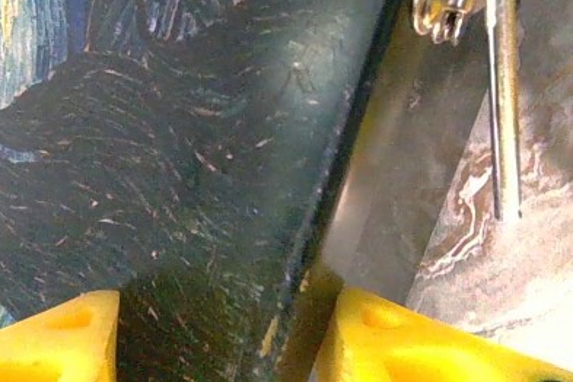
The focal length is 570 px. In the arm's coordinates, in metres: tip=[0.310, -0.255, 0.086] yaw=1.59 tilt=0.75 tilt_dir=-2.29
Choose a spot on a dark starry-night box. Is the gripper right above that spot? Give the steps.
Dark starry-night box: at (107, 96)
Where the gripper would land: (222, 327)
Gap right in the picture ≈ -0.012 m
Gap up in the picture ≈ 0.037 m
Picture right, in the arm's axes = (cos(yaw), sin(yaw)) = (cos(1.59), sin(1.59)) = (-0.019, 1.000)
Picture up, in the arm's axes = (-sin(yaw), cos(yaw)) = (-1.000, -0.019)
Move = gap right × picture right + gap up × picture up = -0.012 × (-0.019, 1.000) + 0.037 × (-1.000, -0.019) = (-0.037, -0.013) m
Goal = tip + move = (0.310, -0.255) + (-0.037, -0.013) = (0.273, -0.268) m
Distance to move = √((-0.037)² + (-0.013)²) = 0.039 m
Lined up (within 0.02 m)? 0.039 ≥ 0.02, so no
